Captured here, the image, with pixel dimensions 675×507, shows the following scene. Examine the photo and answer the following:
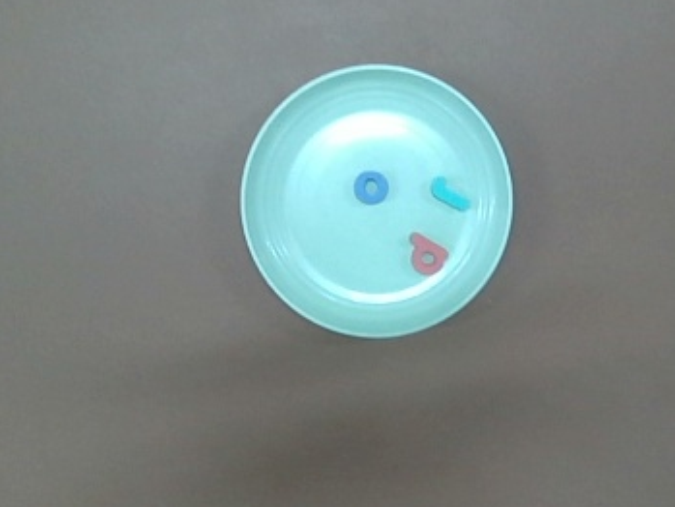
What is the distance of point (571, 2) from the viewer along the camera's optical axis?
0.553m

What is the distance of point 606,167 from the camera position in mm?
567

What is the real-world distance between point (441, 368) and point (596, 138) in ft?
0.703

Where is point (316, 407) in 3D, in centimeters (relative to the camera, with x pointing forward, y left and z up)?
(59.3, 1.6, -12.2)

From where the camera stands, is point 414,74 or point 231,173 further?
point 231,173

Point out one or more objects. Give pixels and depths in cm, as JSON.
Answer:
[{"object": "green plate", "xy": [322, 258], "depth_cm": 57.4}]

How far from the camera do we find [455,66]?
56.0cm

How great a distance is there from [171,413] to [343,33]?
1.047 feet

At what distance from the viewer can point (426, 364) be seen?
588 millimetres

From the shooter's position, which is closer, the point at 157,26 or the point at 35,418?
the point at 157,26

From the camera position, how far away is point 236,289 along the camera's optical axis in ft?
1.912

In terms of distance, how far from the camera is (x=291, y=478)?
1.971 ft

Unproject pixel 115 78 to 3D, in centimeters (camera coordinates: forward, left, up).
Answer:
(56.5, 16.1, 12.7)

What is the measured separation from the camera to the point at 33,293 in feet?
1.920

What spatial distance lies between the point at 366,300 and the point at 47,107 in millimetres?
274

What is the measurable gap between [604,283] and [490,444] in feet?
0.519

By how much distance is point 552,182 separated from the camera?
0.570 metres
